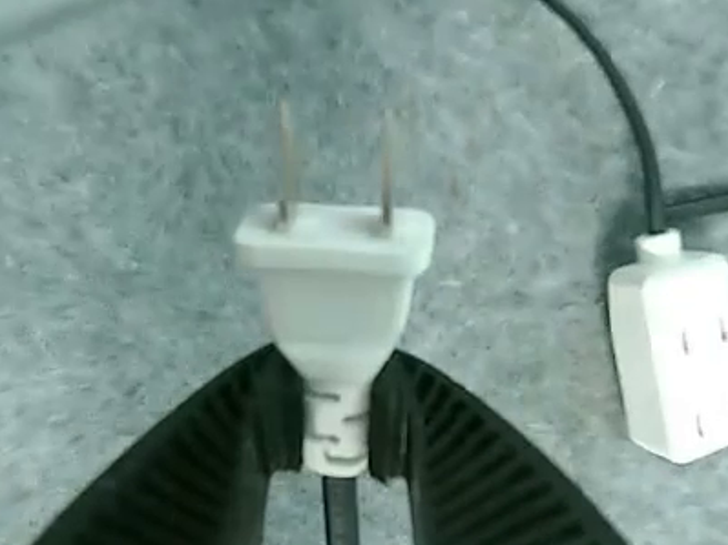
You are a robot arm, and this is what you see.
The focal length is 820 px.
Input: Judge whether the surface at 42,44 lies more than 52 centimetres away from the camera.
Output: no
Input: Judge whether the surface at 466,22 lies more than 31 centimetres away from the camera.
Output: no
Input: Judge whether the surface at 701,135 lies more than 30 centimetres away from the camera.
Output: no
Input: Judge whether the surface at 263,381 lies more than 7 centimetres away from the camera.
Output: yes
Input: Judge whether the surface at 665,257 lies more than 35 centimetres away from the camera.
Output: no
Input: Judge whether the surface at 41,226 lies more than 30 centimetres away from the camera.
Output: no
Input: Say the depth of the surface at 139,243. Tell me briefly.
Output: Around 22.4 centimetres.
